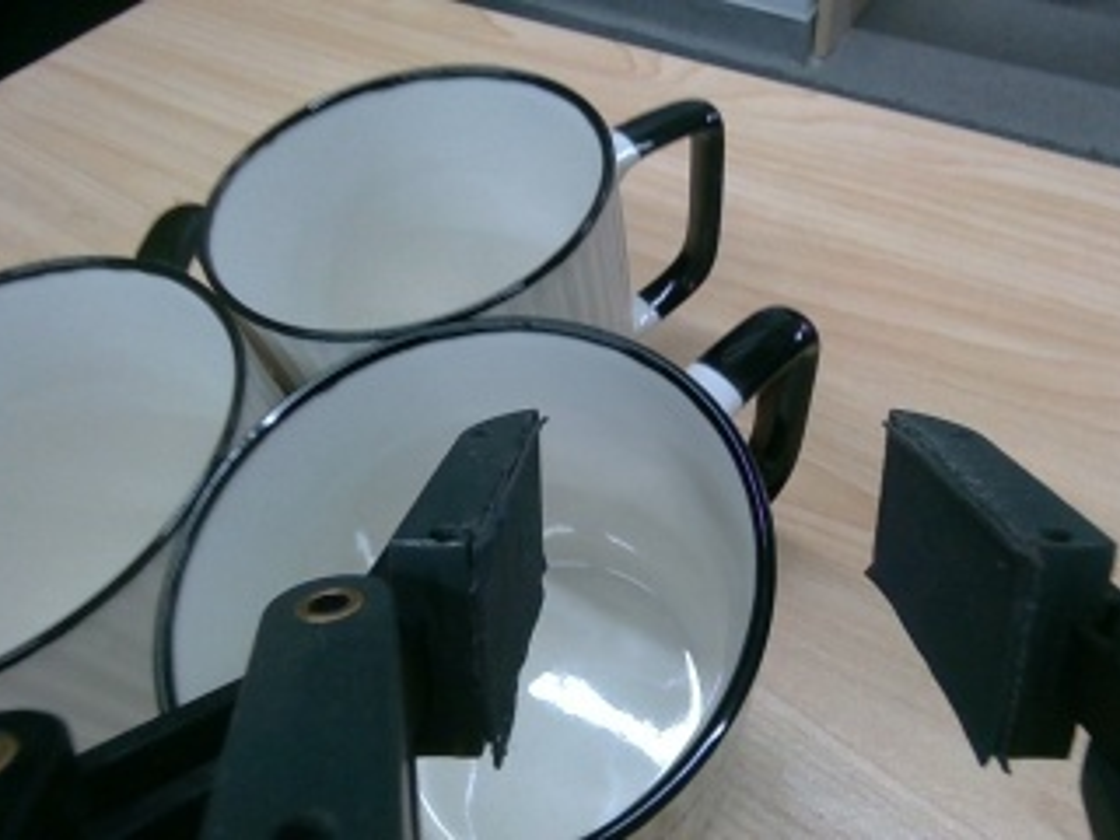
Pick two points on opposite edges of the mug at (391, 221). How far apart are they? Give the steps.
Actual size ≈ 12.9 cm
Opposite edges: (198, 251), (724, 170)
Size in the image = √((724 − 198)² + (251 − 170)²) = 532 px
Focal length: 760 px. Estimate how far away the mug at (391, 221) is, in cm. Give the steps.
Depth = focal length × actual size ÷ size in the image = 760 × 12.9 ÷ 532 = 18.4 cm
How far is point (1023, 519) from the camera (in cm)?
7.2
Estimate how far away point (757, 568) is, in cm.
10.3
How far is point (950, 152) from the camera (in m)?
0.304
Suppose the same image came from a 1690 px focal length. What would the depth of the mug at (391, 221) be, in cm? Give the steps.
Depth = focal length × actual size ÷ size in the image = 1690 × 12.9 ÷ 532 = 41.0 cm
